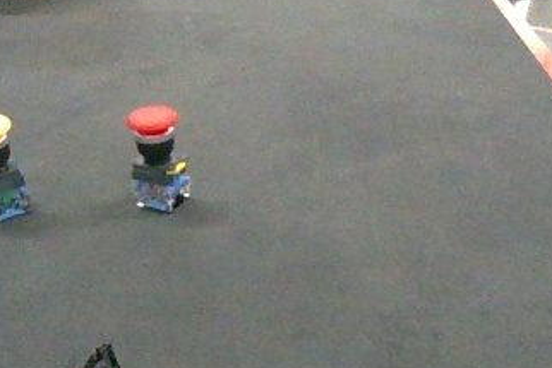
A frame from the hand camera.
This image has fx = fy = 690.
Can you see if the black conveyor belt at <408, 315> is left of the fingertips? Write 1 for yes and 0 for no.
0
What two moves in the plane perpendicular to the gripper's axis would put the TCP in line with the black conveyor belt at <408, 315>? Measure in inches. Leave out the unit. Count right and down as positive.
[1.6, 8.3]
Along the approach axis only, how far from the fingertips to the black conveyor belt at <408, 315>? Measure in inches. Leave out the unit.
10.9
